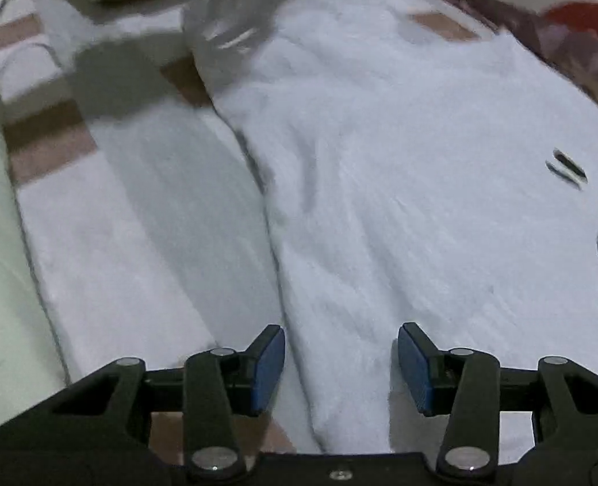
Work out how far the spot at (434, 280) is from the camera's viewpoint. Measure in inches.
7.9 inches
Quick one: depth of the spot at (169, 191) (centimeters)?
21.6 centimeters
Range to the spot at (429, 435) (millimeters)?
154 millimeters
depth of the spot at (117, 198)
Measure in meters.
0.210 meters
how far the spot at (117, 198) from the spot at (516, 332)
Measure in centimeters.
21.3 centimeters
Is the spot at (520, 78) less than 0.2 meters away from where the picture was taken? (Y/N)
N
